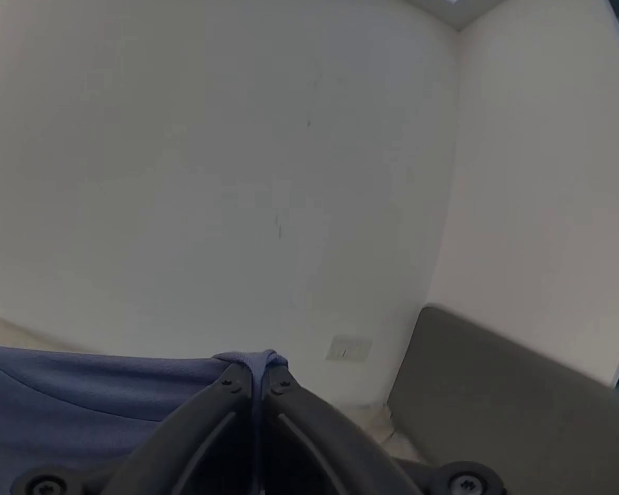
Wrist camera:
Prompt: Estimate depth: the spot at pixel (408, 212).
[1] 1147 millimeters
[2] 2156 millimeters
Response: [1] 1147 millimeters

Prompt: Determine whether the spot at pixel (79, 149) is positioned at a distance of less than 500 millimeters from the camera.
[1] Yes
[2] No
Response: [2] No

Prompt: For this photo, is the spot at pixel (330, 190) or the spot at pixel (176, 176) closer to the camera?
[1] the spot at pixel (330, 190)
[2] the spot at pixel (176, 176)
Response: [2] the spot at pixel (176, 176)

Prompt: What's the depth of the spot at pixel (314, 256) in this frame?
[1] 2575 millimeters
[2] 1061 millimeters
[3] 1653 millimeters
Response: [2] 1061 millimeters

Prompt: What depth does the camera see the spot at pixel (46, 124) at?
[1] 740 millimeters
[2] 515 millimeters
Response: [1] 740 millimeters

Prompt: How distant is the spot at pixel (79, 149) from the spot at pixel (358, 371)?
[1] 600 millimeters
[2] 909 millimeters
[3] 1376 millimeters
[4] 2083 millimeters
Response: [3] 1376 millimeters

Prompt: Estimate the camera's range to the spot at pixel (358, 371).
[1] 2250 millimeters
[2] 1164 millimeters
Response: [2] 1164 millimeters

